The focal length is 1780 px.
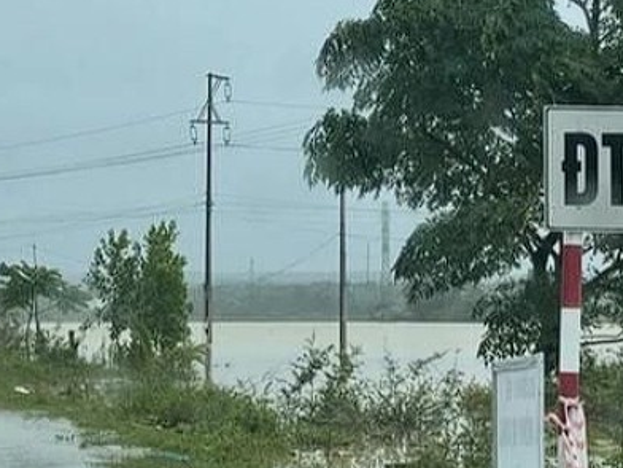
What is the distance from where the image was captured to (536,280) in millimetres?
14500

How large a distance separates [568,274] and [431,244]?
5.87 meters

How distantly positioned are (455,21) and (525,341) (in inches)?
106

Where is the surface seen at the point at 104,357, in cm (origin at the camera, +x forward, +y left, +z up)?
(4896, 571, -339)

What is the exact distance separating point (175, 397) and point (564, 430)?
72.8ft

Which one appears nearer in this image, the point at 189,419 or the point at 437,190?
the point at 437,190

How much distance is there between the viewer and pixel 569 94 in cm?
1377

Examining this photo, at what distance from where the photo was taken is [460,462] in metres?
17.0

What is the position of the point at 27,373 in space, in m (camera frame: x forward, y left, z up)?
(47.20, 7.54, -3.70)

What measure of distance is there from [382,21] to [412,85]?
0.60 meters

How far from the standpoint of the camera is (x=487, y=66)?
1372 cm

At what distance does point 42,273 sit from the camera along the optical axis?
64680mm

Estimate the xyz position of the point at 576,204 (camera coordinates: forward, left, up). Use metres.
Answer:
(8.24, -1.21, 0.14)

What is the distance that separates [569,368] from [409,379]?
47.5 feet

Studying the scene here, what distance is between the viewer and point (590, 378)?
20791 mm

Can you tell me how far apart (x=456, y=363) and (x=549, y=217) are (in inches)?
795

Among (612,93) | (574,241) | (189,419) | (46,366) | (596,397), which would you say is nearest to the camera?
(574,241)

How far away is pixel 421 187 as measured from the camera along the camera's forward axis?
14.5 metres

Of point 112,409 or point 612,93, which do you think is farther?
point 112,409

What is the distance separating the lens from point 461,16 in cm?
1365

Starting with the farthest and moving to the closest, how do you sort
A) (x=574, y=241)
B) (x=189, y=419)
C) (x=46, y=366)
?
(x=46, y=366) > (x=189, y=419) > (x=574, y=241)

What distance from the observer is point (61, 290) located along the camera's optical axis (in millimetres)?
65317

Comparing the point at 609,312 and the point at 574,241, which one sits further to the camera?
the point at 609,312
